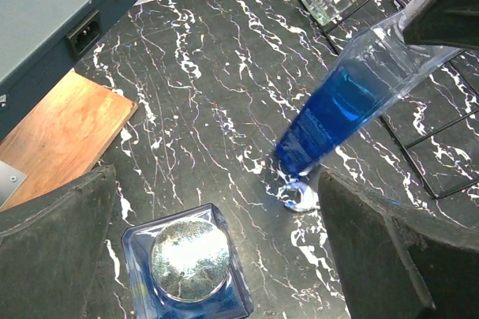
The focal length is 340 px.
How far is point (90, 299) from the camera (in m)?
0.398
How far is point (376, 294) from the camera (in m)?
0.096
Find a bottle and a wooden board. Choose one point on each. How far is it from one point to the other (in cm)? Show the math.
Bottle: pixel (381, 67), depth ≈ 27.0 cm
Wooden board: pixel (61, 138), depth ≈ 48.1 cm
Gap across the image ≈ 35.9 cm
Depth gap = 48.1 − 27.0 = 21.1 cm
Distance = √(gap across the image² + depth gap²) = √(35.9² + 21.1²) = 41.6 cm
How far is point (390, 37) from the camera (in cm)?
26.9
